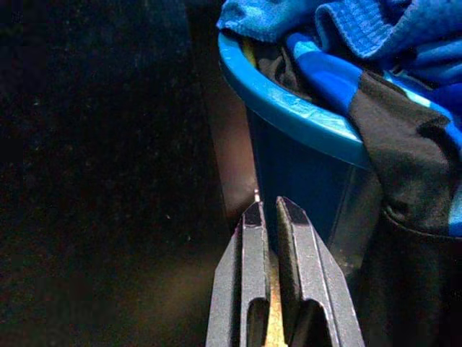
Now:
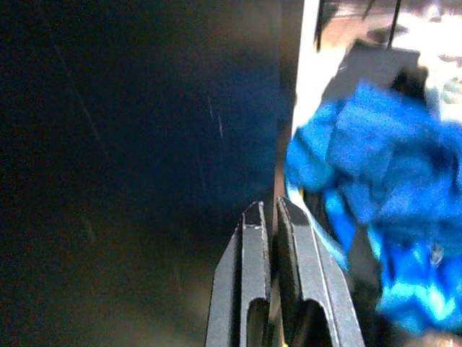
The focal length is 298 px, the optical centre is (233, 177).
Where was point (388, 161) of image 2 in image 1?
out of view
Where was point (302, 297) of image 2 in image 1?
on the gripper
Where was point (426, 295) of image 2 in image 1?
out of view
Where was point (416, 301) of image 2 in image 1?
out of view
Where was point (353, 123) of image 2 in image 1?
out of view
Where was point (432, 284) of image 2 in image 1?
out of view
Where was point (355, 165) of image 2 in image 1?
out of view
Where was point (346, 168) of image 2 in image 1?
out of view
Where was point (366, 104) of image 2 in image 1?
out of view
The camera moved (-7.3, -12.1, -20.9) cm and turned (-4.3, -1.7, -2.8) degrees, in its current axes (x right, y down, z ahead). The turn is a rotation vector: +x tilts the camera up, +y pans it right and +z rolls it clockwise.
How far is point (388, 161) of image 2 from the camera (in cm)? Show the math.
Same point in image 1: out of view, so can't triangulate
Depth by eye ≈ 33.7 cm
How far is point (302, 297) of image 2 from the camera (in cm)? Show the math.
Same point in image 1: it moves with the camera, so can't triangulate
Depth by eye ≈ 6.6 cm
